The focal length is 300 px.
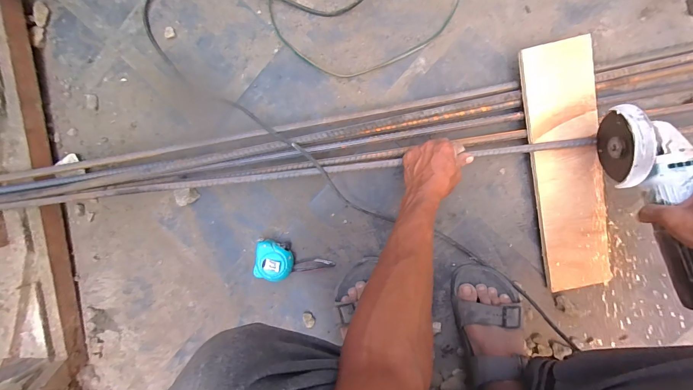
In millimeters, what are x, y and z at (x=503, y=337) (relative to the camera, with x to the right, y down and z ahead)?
(259, 235, 501)

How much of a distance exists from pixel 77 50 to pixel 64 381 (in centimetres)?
62.1

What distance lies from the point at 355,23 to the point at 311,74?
0.115 meters

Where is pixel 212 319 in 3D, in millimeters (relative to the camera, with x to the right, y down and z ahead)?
(-263, 244, 597)

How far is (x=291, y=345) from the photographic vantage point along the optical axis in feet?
0.854

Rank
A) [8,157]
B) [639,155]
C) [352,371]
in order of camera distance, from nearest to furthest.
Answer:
[352,371] < [639,155] < [8,157]

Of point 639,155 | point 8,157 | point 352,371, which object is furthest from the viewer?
point 8,157

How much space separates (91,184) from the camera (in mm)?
506

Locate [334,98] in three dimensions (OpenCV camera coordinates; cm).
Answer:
(-2.1, -17.5, 55.2)

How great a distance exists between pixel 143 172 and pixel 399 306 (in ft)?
1.530

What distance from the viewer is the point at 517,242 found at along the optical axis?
54.7cm

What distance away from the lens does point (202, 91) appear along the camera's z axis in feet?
1.869

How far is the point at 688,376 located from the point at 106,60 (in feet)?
2.905

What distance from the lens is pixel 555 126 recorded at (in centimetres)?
48.6

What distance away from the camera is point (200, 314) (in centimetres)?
60.4

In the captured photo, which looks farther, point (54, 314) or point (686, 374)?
point (54, 314)

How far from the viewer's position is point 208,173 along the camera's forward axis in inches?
22.91

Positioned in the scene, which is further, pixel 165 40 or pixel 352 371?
pixel 165 40

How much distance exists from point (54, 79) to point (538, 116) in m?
0.855

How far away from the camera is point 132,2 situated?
0.550 m

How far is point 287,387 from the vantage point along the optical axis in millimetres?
213

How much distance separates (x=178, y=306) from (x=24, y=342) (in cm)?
27.8

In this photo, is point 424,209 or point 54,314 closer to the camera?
point 424,209
